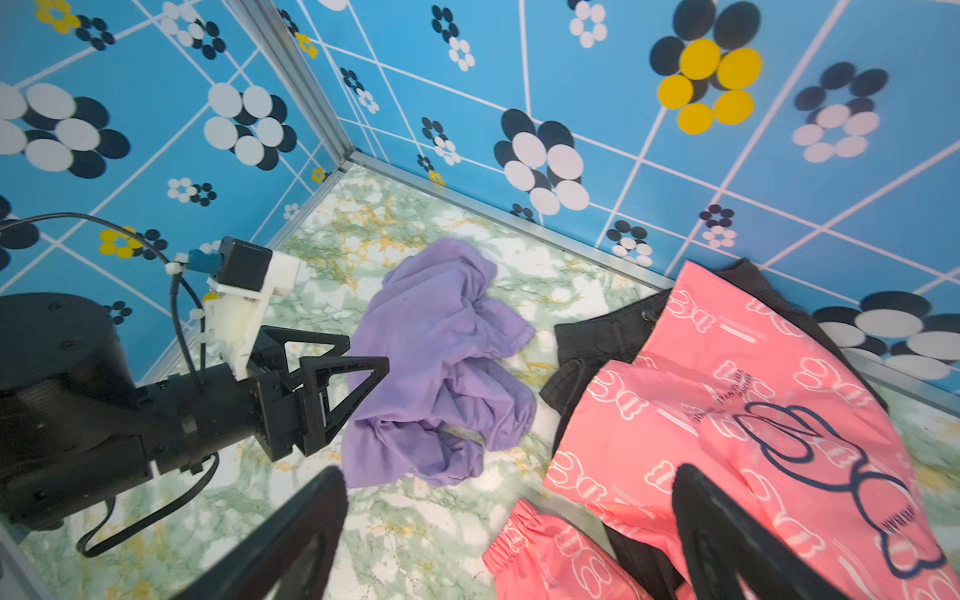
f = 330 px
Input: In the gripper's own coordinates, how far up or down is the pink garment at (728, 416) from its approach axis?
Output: Move 7.2 inches down.
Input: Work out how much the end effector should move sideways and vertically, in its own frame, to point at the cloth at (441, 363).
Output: You'd move 3.0 inches left and 7.2 inches down.
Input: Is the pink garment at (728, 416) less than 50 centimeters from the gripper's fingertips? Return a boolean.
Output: True
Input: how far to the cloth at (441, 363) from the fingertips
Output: My estimate: 13.6 inches.
